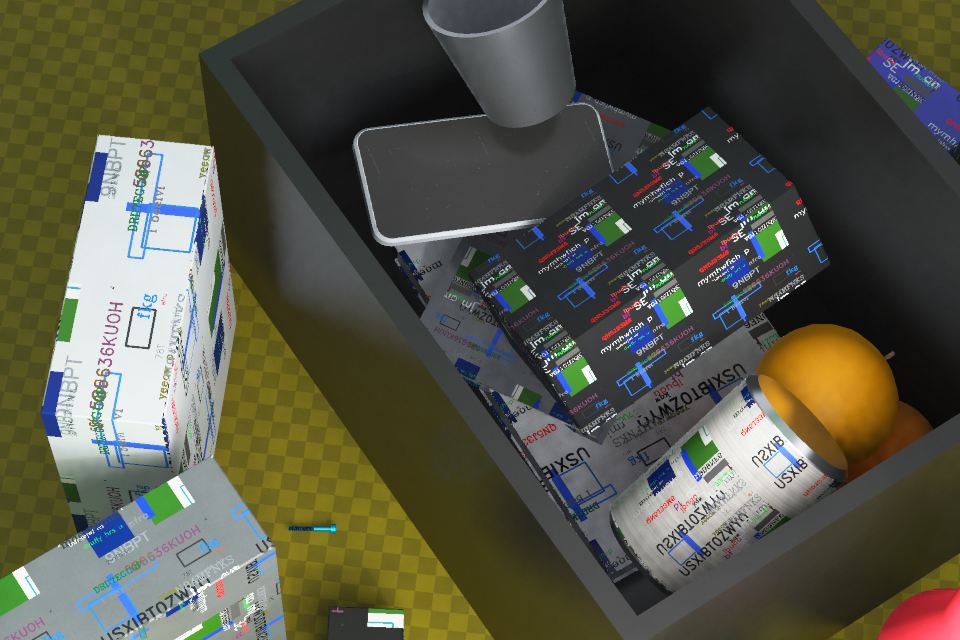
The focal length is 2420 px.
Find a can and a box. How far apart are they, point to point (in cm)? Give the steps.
Can: pixel (726, 484), depth ≈ 123.5 cm
Box: pixel (650, 268), depth ≈ 127.5 cm
Gap across the image ≈ 11.7 cm
Depth gap = 127.5 − 123.5 = 4.0 cm
Straight-line distance = √(gap across the image² + depth gap²) = √(11.7² + 4.0²) = 12.4 cm
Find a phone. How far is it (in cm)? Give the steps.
Location: (476, 173)
Edge pixels: (362, 189), (609, 156)
Apparent size = √((609 − 362)² + (189 − 156)²) = 249 px
Physical size ≈ 14.4 cm
Depth = focal length × physical size / apparent size = 2420 × 14.4 / 249 = 140.0 cm
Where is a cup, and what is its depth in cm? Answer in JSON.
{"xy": [508, 57], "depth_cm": 129.9}
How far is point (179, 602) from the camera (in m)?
1.186
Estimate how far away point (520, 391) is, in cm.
140.6
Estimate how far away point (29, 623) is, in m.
1.178
